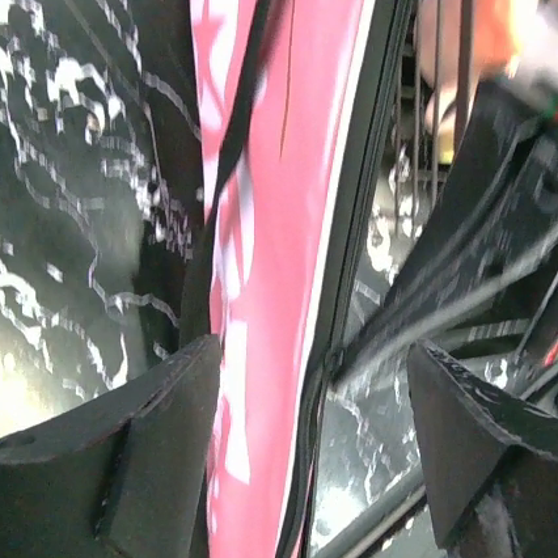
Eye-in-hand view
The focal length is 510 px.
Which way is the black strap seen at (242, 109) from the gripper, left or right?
Left.
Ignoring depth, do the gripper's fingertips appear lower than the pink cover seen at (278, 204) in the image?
Yes.
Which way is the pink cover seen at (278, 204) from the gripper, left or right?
Left.
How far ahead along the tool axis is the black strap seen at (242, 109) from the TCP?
11.8 cm.
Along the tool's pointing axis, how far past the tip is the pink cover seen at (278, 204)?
7.5 cm.
